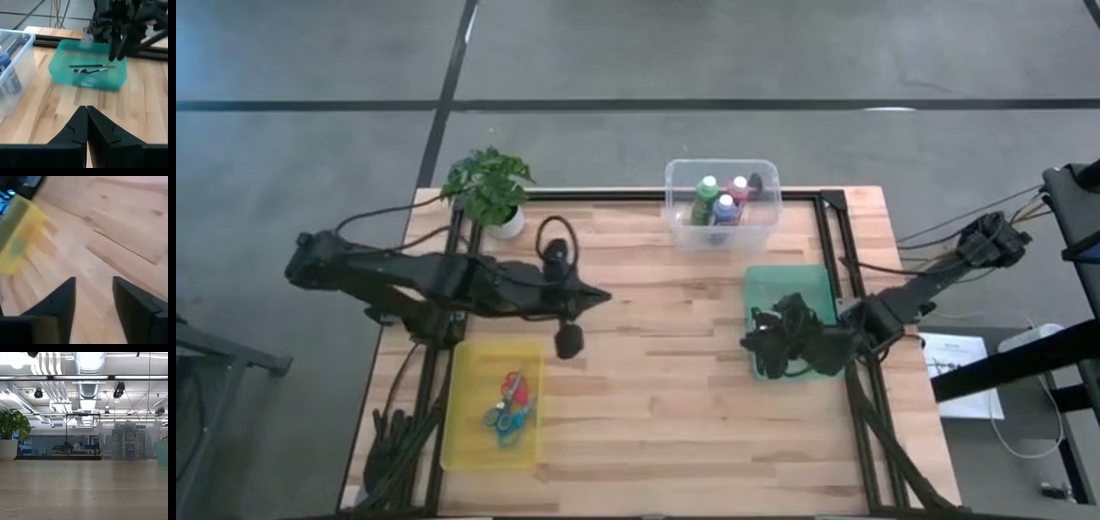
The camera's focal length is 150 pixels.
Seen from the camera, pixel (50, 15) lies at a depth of 115.3 inches.
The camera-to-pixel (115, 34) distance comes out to 15.5 inches.
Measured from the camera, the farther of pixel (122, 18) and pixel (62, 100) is pixel (62, 100).
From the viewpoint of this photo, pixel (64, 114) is 17.6 inches away.
